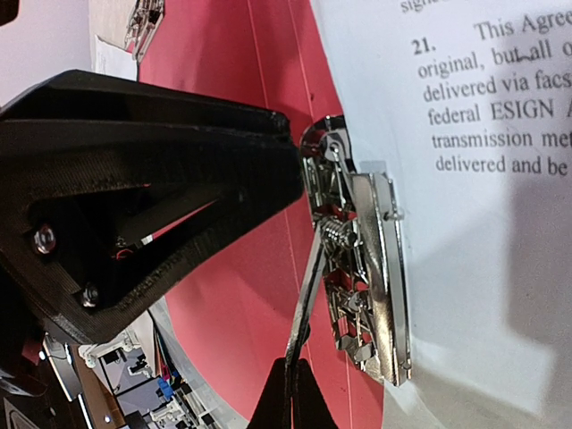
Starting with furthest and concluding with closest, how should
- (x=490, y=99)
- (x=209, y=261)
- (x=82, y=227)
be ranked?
(x=209, y=261), (x=82, y=227), (x=490, y=99)

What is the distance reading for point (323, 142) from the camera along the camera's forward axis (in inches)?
3.16

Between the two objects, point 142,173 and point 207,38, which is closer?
point 142,173

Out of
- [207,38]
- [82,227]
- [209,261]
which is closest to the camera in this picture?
[82,227]

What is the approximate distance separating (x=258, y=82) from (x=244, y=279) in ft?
0.326

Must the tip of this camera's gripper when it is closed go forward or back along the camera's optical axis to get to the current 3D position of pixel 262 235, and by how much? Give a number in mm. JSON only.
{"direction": "forward", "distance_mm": 38}

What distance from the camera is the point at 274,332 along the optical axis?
149mm

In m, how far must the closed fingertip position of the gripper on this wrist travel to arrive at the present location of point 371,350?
0.028

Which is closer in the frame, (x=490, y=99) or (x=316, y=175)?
(x=490, y=99)

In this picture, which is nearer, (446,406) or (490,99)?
(490,99)

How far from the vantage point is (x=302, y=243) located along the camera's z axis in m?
0.111

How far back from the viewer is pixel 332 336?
0.109 m

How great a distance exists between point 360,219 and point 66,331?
0.303ft

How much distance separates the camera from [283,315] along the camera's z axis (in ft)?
0.452

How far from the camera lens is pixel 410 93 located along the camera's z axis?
0.061 metres

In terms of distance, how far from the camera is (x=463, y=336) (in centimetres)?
6.7

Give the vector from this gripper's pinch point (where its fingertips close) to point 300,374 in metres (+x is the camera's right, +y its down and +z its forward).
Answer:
(0.003, -0.007, -0.014)

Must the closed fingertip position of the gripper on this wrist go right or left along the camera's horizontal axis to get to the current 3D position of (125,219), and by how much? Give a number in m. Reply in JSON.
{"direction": "left", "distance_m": 0.056}

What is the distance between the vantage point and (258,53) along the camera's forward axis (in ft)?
0.323

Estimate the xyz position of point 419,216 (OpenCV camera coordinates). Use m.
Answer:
(0.032, 0.001, 0.069)

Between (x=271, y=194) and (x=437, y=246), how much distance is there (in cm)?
4.5

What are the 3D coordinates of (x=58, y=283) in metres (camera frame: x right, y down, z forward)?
(-0.059, 0.018, 0.062)

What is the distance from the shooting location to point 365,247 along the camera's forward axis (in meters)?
0.078

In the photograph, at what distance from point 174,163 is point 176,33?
12.5cm

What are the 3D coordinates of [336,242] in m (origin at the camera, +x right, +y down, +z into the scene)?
(0.014, 0.008, 0.084)
